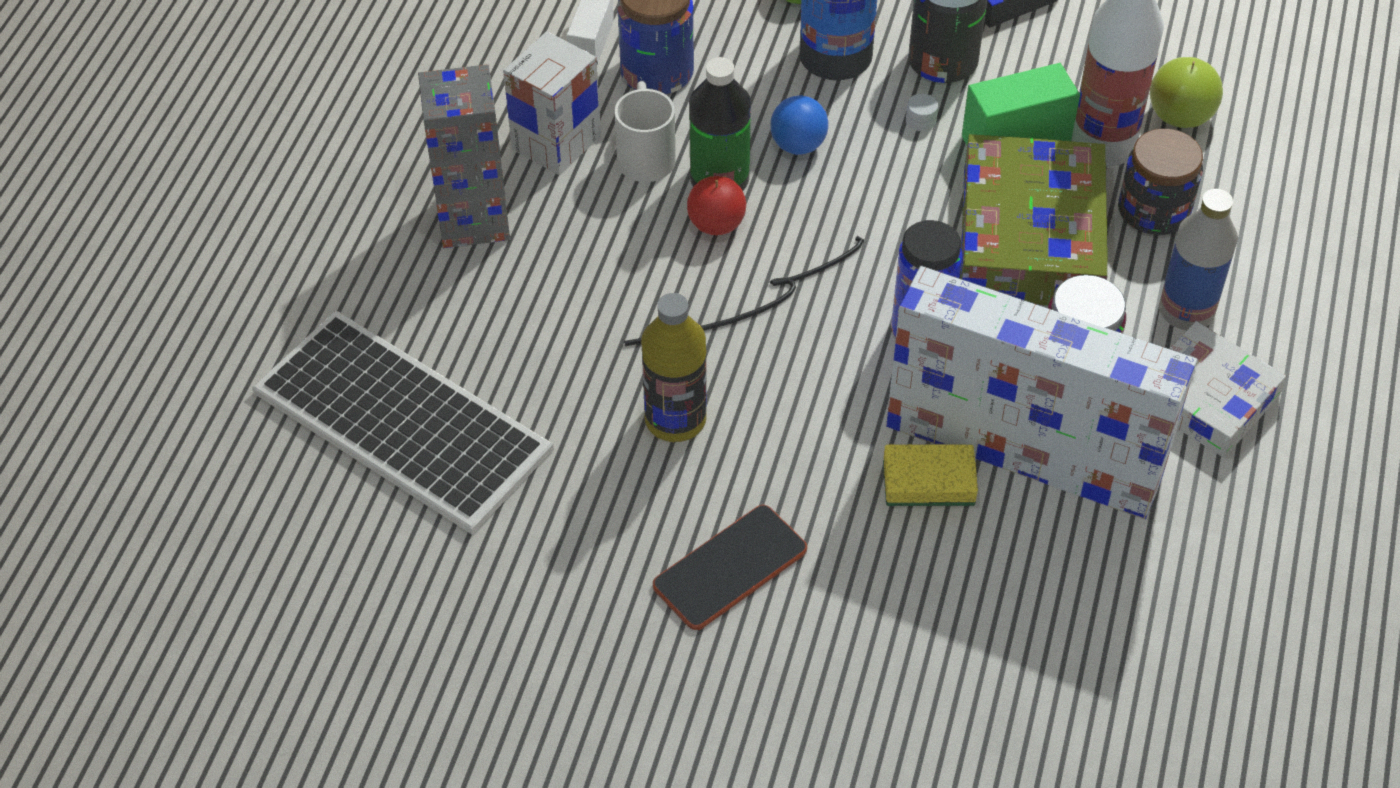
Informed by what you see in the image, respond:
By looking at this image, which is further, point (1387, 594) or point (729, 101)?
point (729, 101)

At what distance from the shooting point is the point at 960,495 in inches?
83.35

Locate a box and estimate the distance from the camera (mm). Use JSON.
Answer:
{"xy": [552, 102], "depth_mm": 2317}

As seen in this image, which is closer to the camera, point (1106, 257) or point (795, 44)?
point (1106, 257)

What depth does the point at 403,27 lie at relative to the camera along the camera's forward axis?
255.9cm

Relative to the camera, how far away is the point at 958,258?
2.164 m

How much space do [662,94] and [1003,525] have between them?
0.637m

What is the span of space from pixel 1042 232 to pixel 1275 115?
38.4 centimetres

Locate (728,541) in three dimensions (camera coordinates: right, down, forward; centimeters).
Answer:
(2.8, 14.7, 209.9)

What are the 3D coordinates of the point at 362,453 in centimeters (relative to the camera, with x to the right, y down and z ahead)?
(-34.5, 6.1, 215.9)

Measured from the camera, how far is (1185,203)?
90.97 inches

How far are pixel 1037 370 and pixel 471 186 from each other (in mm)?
655

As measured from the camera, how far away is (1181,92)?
2395 millimetres

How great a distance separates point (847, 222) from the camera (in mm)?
2365

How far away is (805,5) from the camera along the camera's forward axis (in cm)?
244.0

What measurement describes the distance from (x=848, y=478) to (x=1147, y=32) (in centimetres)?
58.6

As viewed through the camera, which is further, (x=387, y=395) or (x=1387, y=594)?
(x=387, y=395)

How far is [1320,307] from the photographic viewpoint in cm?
228.7
